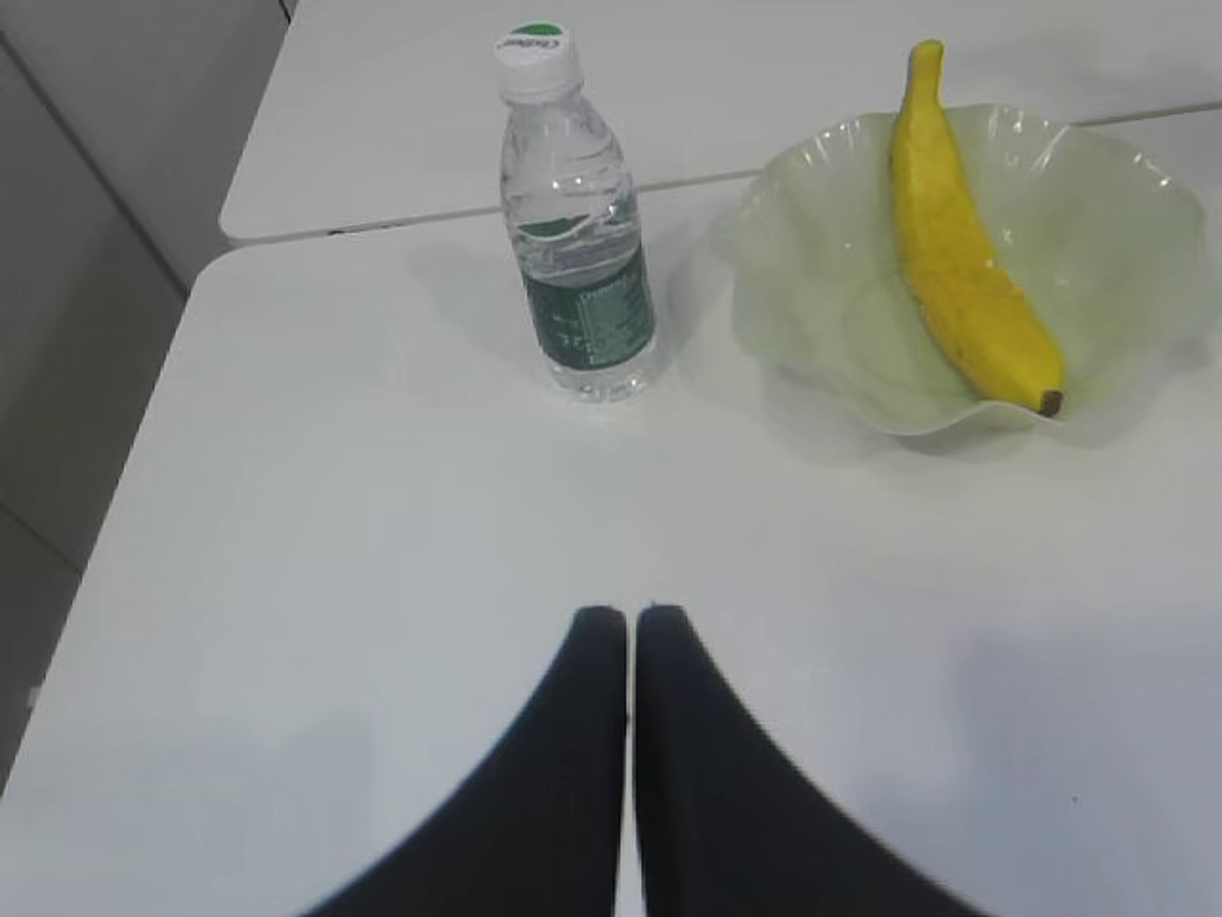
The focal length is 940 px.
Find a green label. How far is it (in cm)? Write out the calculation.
Position in the image: (596, 325)
Endpoints: (537, 328), (650, 300)
Size in pixels = √((650 − 537)² + (328 − 300)²) = 116 px
True size ≈ 5.4 cm
Depth = focal length × true size ÷ size in pixels = 940 × 5.4 ÷ 116 = 43.8 cm
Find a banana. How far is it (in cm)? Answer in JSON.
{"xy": [982, 319], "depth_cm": 41.2}
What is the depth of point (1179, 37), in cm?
59.6
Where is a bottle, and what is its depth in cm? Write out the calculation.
Position in the image: (566, 180)
Endpoints: (506, 225), (635, 199)
Size in pixels = √((635 − 506)² + (225 − 199)²) = 132 px
True size ≈ 5.5 cm
Depth = focal length × true size ÷ size in pixels = 940 × 5.5 ÷ 132 = 39.2 cm
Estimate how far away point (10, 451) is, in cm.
114.0
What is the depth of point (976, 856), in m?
0.314
